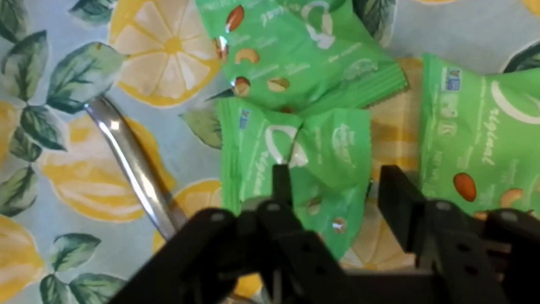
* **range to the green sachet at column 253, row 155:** 174 mm
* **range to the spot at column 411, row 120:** 199 mm
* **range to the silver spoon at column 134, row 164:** 222 mm
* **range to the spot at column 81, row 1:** 220 mm
